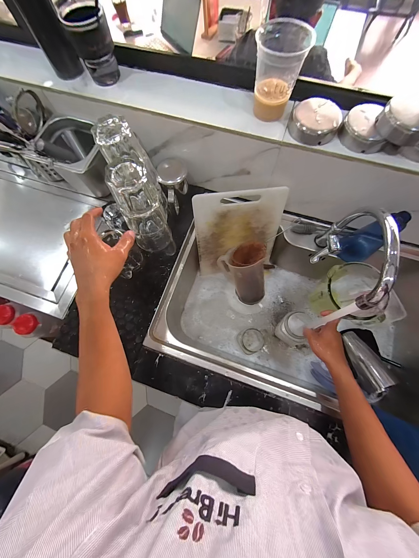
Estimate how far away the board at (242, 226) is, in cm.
64.4
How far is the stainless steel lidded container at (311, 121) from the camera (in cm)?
42.4
